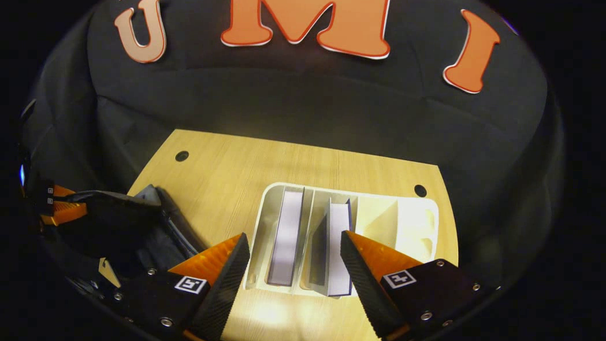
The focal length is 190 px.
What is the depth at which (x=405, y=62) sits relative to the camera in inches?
11.91

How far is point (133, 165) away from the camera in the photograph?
1.876 ft

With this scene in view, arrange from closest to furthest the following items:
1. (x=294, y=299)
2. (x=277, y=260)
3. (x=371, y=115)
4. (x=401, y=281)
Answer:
(x=401, y=281), (x=277, y=260), (x=294, y=299), (x=371, y=115)

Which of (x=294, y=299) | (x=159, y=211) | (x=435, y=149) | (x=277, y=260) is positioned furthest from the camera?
(x=435, y=149)

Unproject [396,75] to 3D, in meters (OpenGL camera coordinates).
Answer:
(0.226, 0.247, -0.343)

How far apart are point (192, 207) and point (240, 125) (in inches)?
13.54

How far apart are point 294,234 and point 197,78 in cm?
51.5

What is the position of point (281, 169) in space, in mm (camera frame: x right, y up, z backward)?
(-68, 3, -570)

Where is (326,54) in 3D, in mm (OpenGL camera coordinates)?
(56, 282, -324)

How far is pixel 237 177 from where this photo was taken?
53.9 centimetres

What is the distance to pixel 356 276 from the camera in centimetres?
10.2

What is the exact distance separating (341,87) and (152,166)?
0.713m

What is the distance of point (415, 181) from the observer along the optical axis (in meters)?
0.573

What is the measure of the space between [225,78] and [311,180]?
41.3 centimetres

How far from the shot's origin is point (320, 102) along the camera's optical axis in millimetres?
464

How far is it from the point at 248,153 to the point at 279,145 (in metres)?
0.113

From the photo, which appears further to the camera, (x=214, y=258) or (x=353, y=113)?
(x=353, y=113)

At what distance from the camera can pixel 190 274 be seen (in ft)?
0.248

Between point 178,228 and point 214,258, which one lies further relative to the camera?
point 178,228

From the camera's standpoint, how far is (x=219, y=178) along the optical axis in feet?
1.737

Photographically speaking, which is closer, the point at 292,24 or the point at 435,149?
the point at 292,24

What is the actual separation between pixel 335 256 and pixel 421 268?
14.1cm

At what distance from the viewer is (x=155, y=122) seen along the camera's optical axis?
604mm
